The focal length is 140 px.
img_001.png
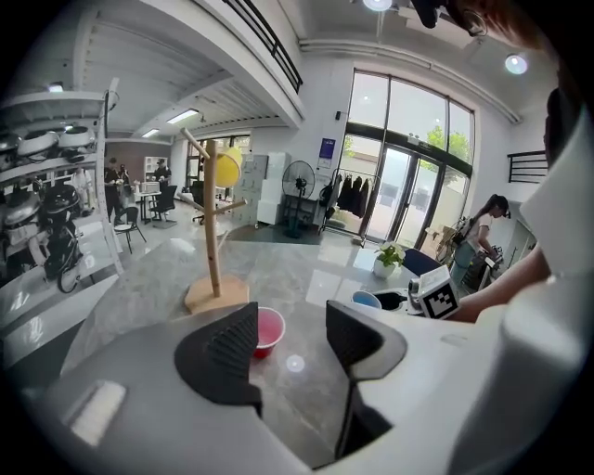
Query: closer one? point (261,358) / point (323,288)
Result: point (261,358)
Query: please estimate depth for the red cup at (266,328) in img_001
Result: 238mm
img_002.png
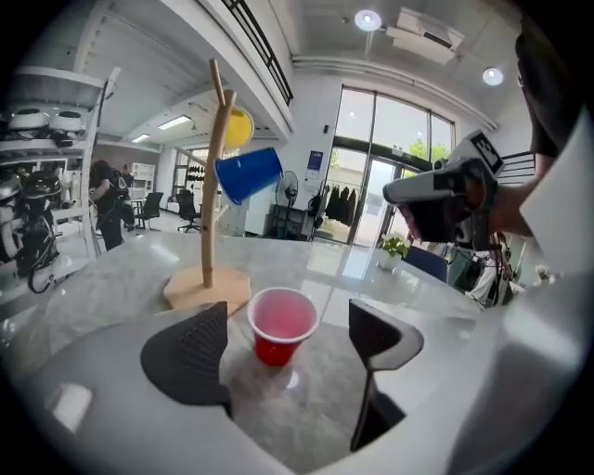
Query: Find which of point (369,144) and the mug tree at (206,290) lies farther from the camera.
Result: point (369,144)
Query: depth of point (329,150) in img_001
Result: 2856mm
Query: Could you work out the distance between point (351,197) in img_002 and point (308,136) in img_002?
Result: 1838mm
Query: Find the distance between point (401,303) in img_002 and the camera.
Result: 277mm
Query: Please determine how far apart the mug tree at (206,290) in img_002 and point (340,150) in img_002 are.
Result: 3862mm
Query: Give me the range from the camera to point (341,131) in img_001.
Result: 2653mm
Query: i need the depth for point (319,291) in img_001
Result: 400mm
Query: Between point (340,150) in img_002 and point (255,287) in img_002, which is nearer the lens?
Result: point (255,287) in img_002
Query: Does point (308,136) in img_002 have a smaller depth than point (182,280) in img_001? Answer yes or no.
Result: no
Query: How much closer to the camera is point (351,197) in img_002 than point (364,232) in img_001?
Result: 505mm
